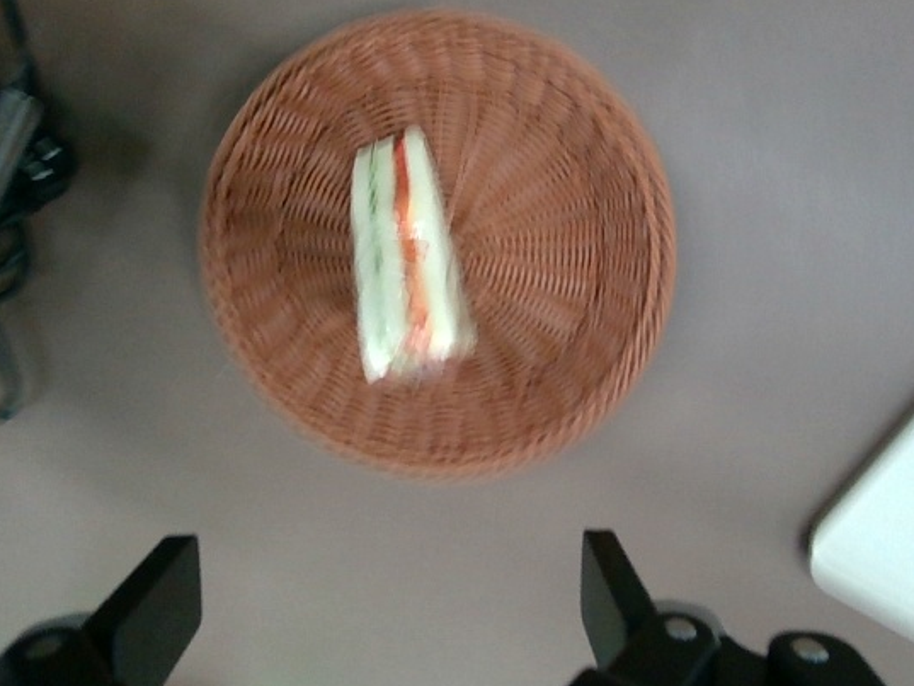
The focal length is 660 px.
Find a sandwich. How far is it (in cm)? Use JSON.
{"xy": [404, 259], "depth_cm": 36.3}
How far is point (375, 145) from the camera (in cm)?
42.0
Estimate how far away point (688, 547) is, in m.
0.522
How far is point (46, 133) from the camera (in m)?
0.430
